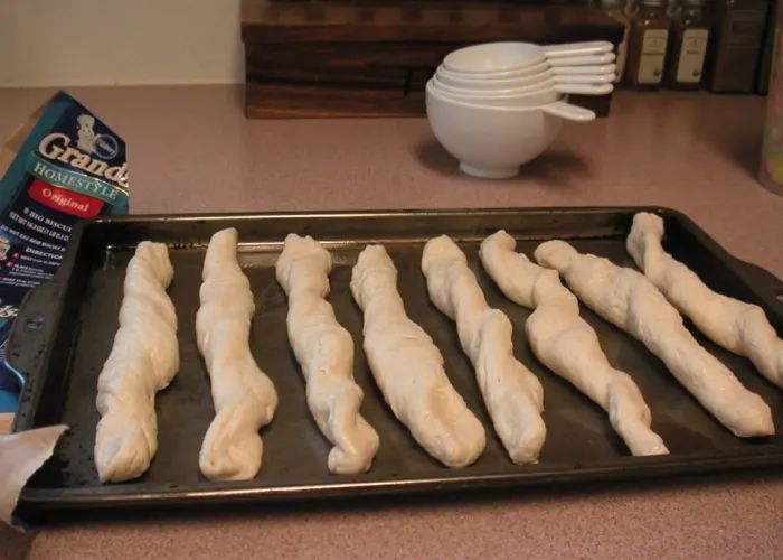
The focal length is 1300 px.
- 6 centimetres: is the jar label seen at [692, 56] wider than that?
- No
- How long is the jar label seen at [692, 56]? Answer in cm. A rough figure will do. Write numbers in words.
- Six centimetres
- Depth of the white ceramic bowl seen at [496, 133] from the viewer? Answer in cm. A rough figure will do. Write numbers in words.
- One hundred twenty centimetres
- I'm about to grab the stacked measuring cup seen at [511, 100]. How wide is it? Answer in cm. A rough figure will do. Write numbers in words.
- Eleven centimetres
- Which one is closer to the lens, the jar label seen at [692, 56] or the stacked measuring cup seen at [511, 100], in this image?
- The stacked measuring cup
